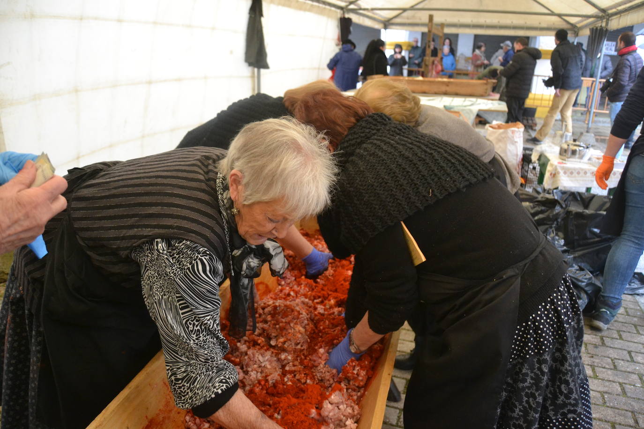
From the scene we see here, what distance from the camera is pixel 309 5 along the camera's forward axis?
8.79 m

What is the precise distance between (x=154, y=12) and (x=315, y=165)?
12.0ft

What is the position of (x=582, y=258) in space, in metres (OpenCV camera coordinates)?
(2.06, 0.35, 3.70)

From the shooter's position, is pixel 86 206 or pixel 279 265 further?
pixel 279 265

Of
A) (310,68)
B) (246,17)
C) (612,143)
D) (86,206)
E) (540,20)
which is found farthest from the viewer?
(540,20)

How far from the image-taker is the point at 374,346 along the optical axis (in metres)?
1.90

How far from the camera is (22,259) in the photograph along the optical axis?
1.54 meters

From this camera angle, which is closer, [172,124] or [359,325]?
[359,325]

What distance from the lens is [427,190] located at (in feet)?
4.67

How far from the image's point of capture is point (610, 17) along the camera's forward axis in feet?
29.8

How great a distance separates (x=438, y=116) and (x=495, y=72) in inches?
371

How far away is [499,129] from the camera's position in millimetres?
4453

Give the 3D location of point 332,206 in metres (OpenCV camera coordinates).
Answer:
(0.03, -0.03, 1.53)

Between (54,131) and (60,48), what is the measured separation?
21.5 inches

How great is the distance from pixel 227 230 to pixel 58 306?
56 centimetres

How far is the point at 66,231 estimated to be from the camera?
1408mm

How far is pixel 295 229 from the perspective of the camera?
2.38m

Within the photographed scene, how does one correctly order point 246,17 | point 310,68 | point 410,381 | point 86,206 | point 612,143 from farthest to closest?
point 310,68
point 246,17
point 612,143
point 410,381
point 86,206

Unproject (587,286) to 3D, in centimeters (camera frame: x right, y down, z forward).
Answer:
(191, 52, 336)

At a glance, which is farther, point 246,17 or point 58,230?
point 246,17

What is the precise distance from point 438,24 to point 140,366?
11627mm

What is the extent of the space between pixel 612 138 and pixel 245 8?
4802 millimetres

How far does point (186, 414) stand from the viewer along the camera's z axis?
63.6 inches
